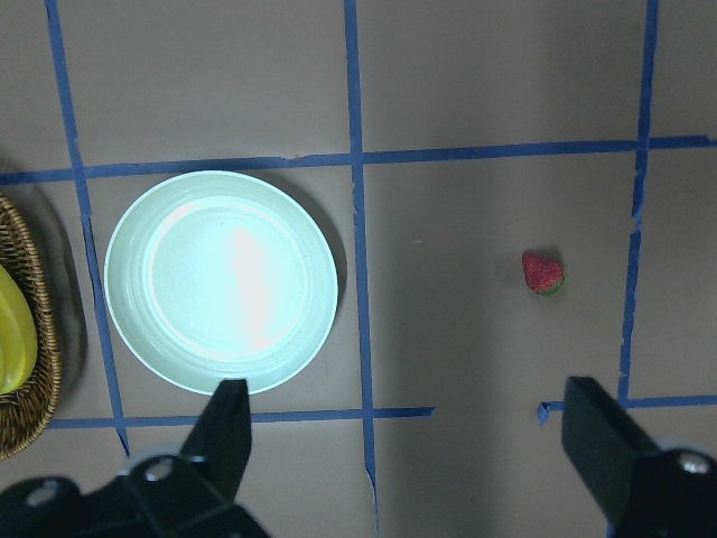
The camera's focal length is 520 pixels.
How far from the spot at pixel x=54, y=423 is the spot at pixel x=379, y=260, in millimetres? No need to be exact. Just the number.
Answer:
350
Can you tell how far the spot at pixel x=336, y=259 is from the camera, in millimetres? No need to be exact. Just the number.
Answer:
461
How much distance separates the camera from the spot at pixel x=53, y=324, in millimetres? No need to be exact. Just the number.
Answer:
439
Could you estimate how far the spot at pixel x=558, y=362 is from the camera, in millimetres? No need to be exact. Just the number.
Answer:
482
